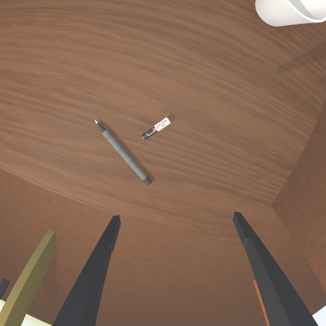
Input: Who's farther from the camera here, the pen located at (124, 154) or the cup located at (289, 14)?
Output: pen
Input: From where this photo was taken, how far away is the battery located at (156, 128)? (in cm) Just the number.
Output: 26.2
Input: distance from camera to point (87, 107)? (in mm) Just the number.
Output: 260
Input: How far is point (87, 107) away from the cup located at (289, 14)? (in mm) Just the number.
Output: 295
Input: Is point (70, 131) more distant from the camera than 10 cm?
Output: yes
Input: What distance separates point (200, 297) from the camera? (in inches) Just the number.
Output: 59.9
